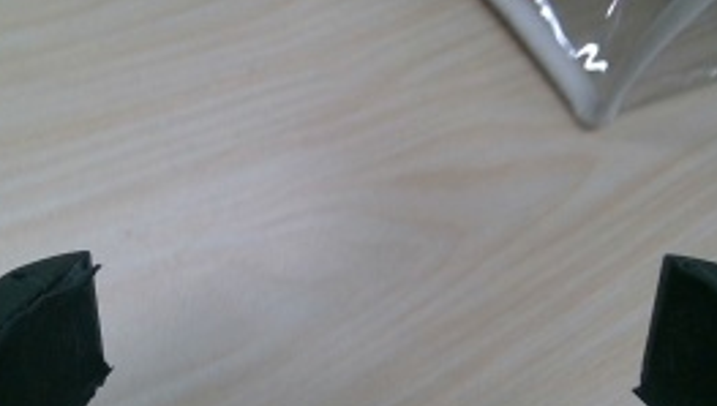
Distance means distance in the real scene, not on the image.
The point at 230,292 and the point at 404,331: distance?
0.049 metres
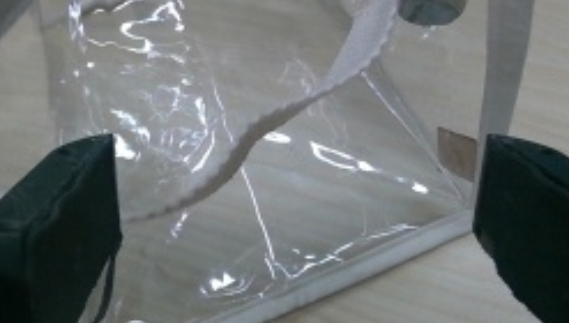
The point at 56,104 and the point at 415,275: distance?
0.232 metres
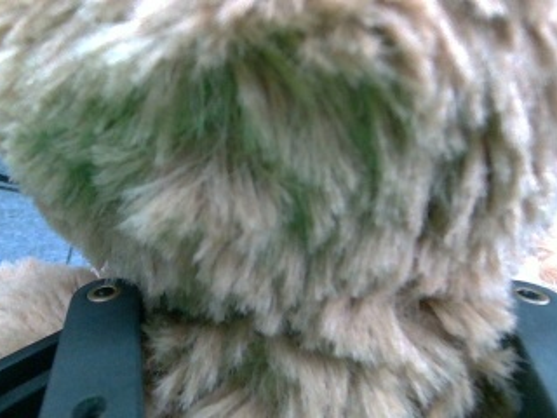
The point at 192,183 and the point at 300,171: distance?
0.016 metres
